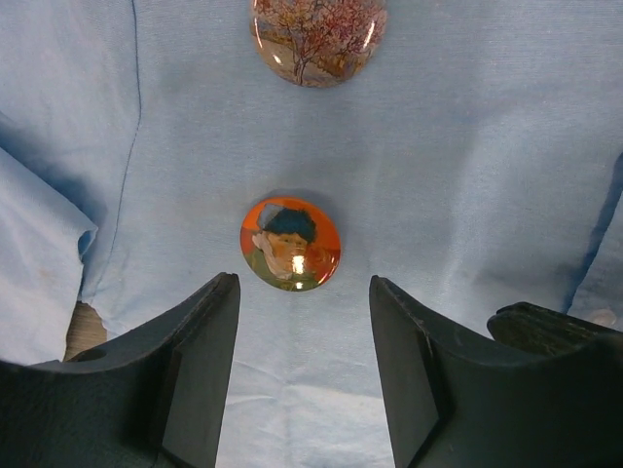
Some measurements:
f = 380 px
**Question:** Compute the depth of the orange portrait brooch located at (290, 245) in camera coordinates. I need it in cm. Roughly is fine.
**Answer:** The distance from the camera to the orange portrait brooch located at (290, 245) is 16 cm.

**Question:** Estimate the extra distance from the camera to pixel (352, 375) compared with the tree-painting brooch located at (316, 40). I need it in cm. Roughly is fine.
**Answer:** The depth of pixel (352, 375) minus the depth of the tree-painting brooch located at (316, 40) comes out to 6 cm.

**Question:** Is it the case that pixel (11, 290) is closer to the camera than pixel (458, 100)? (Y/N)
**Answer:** N.

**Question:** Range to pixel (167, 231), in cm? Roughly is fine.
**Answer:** Along the camera's viewing axis, pixel (167, 231) is 17 cm out.

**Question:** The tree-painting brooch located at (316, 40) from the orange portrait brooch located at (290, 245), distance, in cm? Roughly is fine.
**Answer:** From the tree-painting brooch located at (316, 40) to the orange portrait brooch located at (290, 245) it is 8 cm.

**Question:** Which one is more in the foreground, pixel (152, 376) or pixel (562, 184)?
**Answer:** Out of pixel (152, 376) and pixel (562, 184), closest to the camera is pixel (152, 376).

